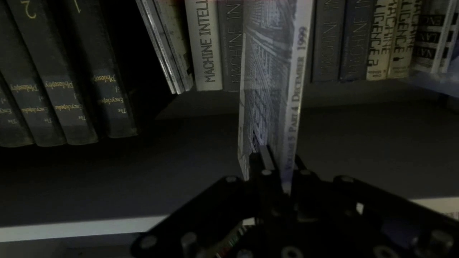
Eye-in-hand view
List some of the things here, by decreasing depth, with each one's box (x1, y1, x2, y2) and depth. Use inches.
white book: [185, 0, 223, 91], 12.8 in
white book: [412, 0, 457, 73], 12.6 in
dark gray book: [340, 0, 375, 82], 12.6 in
dark gray book: [312, 0, 345, 82], 12.5 in
dark gray book: [217, 0, 243, 91], 12.5 in
white book: [440, 4, 459, 73], 12.4 in
dark gray book: [0, 1, 66, 147], 11.0 in
white book: [410, 197, 459, 220], 10.6 in
dark gray book: [6, 0, 98, 145], 10.3 in

